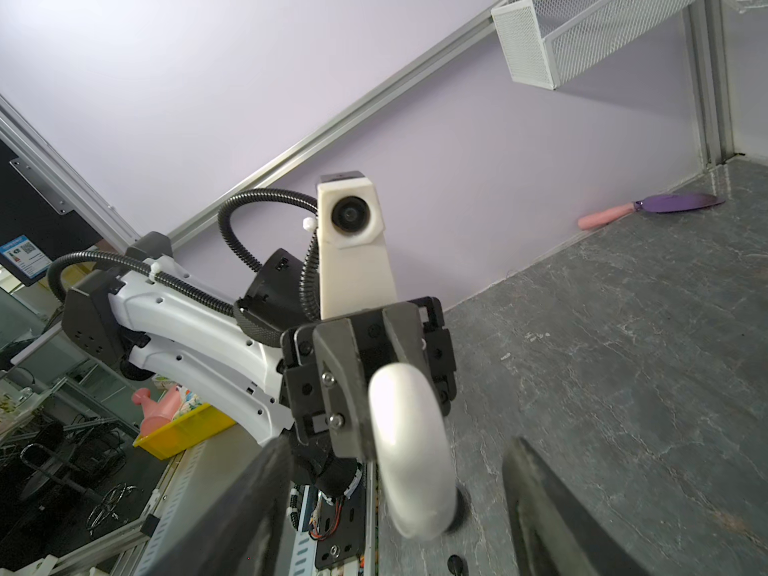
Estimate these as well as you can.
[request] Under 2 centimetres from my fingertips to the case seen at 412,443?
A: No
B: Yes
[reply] B: Yes
